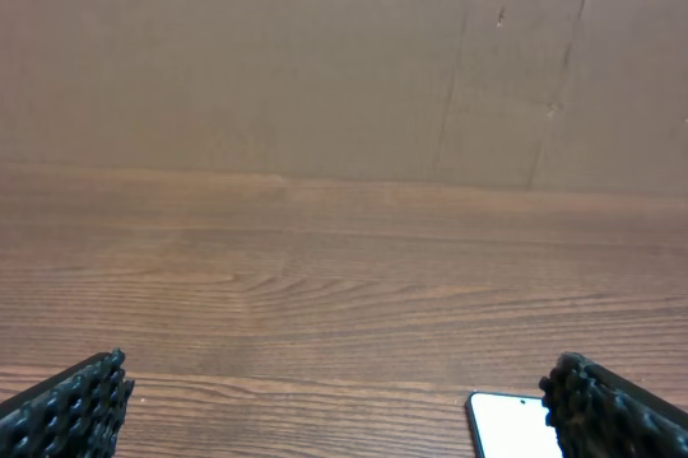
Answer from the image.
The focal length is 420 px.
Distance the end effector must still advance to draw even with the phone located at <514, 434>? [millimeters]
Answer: 112
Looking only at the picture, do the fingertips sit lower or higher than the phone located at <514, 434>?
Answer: higher
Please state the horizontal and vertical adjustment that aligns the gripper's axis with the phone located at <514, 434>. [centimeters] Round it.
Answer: right by 13, down by 17
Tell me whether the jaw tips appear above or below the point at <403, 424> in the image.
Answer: above
